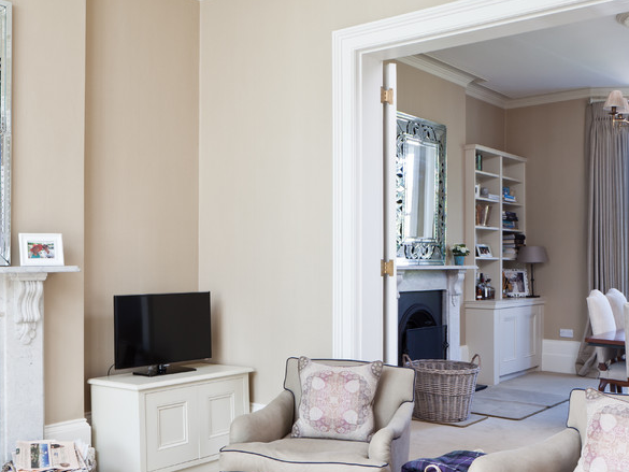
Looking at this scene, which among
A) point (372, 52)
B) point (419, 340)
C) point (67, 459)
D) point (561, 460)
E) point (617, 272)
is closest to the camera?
point (561, 460)

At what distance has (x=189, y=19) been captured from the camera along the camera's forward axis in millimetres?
4923

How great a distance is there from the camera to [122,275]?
14.5 feet

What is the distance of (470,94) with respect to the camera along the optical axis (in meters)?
7.88

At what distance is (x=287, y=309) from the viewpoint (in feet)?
14.6

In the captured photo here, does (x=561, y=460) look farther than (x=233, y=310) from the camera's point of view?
No

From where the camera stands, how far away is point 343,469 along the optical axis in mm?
3053

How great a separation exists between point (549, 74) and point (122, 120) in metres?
4.71

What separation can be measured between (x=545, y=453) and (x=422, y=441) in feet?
7.02

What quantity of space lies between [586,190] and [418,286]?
2790 mm

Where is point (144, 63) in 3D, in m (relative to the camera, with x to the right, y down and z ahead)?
(-1.11, -1.13, 4.61)

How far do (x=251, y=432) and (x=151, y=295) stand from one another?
121cm

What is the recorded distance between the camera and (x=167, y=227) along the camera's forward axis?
470 cm

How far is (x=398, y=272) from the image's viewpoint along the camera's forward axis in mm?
6117

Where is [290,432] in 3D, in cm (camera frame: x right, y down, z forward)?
(-13, 104, 370)

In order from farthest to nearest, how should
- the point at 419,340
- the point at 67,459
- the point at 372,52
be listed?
the point at 419,340 > the point at 372,52 > the point at 67,459

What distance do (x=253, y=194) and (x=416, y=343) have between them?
2472mm

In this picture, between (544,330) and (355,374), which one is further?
(544,330)

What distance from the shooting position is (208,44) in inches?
195

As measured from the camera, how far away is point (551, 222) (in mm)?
8355

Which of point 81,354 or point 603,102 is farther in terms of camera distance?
point 603,102

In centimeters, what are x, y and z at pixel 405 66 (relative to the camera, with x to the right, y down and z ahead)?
(78, -147, 636)

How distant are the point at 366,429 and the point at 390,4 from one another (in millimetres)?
2301
